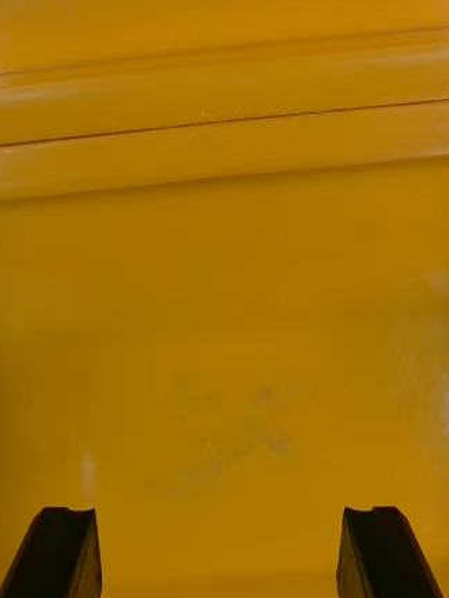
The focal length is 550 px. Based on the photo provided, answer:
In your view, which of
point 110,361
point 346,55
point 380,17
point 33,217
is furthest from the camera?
point 110,361

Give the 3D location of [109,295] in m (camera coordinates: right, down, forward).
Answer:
(-0.050, -0.002, 0.238)

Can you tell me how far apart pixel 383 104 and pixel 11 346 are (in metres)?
0.188

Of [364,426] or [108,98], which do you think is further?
[364,426]

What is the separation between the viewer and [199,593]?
310 millimetres

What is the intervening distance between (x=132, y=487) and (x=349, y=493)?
109mm

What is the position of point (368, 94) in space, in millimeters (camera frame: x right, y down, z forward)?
(39, -56, 145)

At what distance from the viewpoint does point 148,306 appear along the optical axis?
0.787 ft

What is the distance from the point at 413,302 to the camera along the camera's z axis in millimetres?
241

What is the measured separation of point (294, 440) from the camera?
26.9cm

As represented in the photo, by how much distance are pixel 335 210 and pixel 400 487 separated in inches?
5.92

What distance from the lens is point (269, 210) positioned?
8.78 inches

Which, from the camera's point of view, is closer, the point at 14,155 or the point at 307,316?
the point at 14,155

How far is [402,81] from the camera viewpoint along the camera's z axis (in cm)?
14.3

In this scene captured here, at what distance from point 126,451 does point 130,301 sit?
0.080 meters

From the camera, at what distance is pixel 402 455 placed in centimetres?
27.4

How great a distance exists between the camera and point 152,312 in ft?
0.790

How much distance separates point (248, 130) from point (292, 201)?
0.254 feet

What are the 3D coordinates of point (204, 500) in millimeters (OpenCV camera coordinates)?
(-10, 102, 284)

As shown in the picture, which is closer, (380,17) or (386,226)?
(380,17)

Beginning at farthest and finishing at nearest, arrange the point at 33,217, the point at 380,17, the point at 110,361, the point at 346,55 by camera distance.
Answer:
1. the point at 110,361
2. the point at 33,217
3. the point at 380,17
4. the point at 346,55

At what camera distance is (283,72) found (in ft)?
0.468
